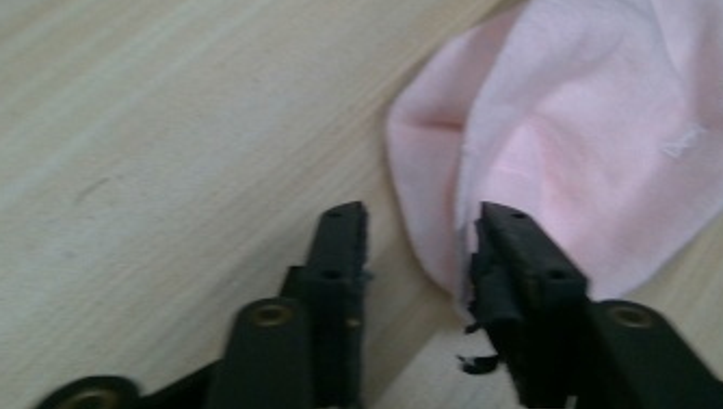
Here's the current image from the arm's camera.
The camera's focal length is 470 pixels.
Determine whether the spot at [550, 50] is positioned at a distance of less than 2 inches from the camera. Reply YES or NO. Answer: NO.
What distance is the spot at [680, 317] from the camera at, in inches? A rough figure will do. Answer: About 5 inches.
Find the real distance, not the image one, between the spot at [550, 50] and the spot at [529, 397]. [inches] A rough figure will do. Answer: About 3 inches.
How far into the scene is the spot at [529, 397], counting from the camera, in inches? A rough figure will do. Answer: About 3 inches.
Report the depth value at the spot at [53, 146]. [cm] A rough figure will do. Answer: About 12 centimeters.
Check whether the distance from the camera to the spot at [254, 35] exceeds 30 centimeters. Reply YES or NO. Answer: NO.
